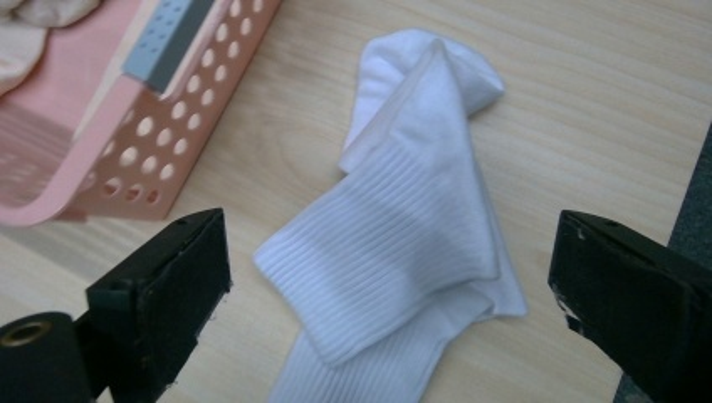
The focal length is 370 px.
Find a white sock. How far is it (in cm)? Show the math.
Pixel: (387, 267)
Edge pixels: (281, 230), (491, 207)
Apparent span = √((491 − 281)² + (230 − 207)²) = 211 px
Actual span ≈ 10.7 cm
Distance from the camera = focal length × actual span ÷ apparent span = 370 × 10.7 ÷ 211 = 18.8 cm
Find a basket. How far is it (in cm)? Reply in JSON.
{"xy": [98, 160], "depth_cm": 12.9}
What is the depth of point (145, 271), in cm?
6.2
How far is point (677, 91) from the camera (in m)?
0.200
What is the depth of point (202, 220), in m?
0.083
